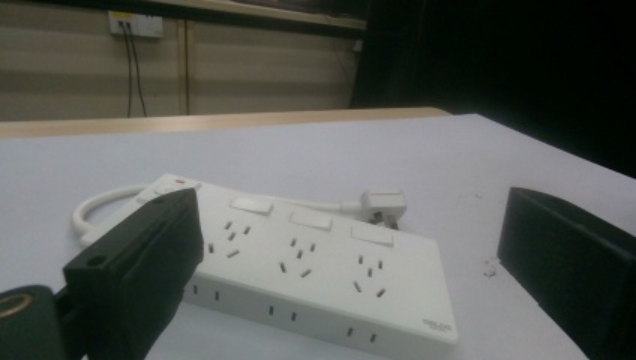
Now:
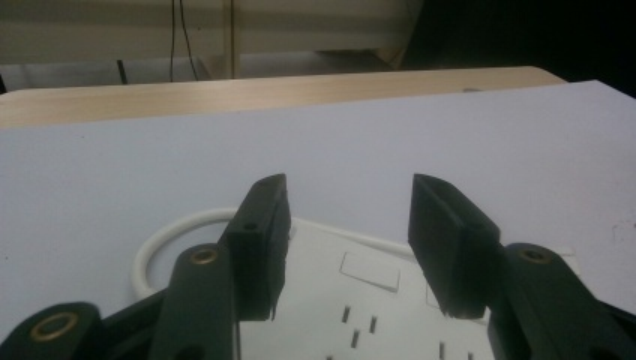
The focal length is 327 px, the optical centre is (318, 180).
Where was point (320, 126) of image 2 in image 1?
[239, 140]
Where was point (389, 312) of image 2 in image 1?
[260, 225]
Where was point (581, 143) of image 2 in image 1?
[451, 150]
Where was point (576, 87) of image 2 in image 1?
[458, 118]
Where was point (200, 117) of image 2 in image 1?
[140, 134]
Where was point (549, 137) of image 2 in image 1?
[427, 146]
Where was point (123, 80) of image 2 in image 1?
hidden
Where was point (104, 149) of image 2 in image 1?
[56, 152]
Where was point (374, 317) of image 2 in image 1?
[248, 227]
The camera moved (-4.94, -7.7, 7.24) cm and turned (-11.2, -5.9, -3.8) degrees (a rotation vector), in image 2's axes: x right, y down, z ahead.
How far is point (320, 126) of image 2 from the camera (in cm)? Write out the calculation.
Match in image 1: (239, 140)
Lens distortion: small
Corrected for the turn = (239, 140) rotated by (11.2, 5.9, 3.8) degrees = (276, 70)
Disparity in y = 70 - 126 = -56 px
Pixels from centre = 70 - 180 = -110 px
Depth = (focal length · move down - pixels from centre · move ahead) / disparity = (327 · (-7.7) - (-110) · 7.24) / (-56) = (-2517.9 - (-796.4)) / (-56) = -1721.5 / (-56) = 30.7 cm
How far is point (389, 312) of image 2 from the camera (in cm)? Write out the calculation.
Match in image 1: (260, 225)
Lens distortion: small
Corrected for the turn = (260, 225) rotated by (11.2, 5.9, 3.8) degrees = (294, 158)
Disparity in y = 158 - 312 = -154 px
Pixels from centre = 158 - 180 = -22 px
Depth = (focal length · move down - pixels from centre · move ahead) / disparity = (327 · (-7.7) - (-22) · 7.24) / (-154) = (-2517.9 - (-159.28)) / (-154) = -2358.62 / (-154) = 15.3 cm
